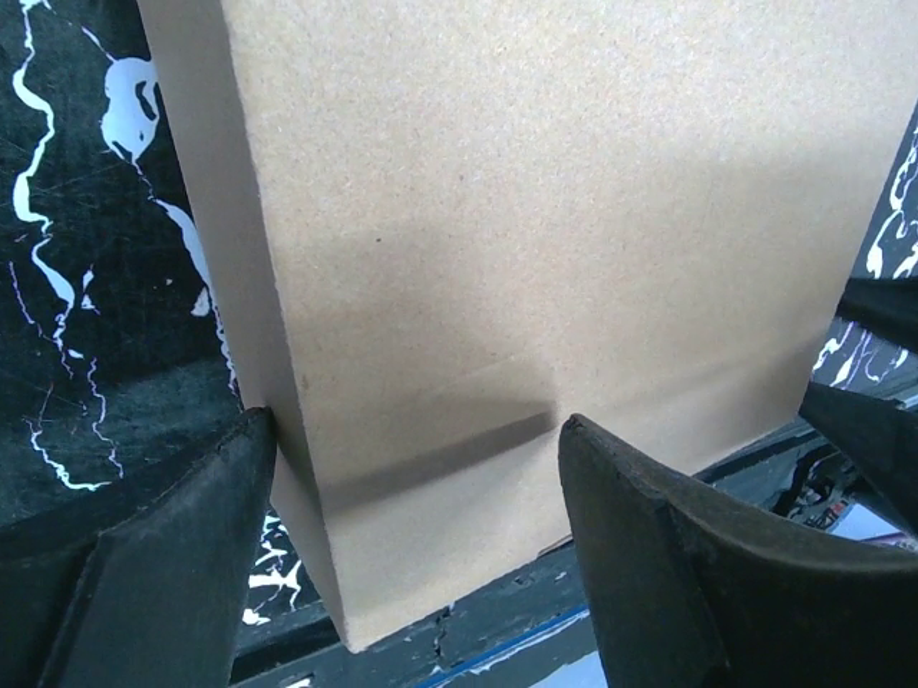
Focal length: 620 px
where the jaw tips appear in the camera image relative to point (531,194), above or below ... below
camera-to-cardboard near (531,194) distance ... 119 millimeters
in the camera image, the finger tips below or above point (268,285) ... below
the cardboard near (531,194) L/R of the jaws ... right
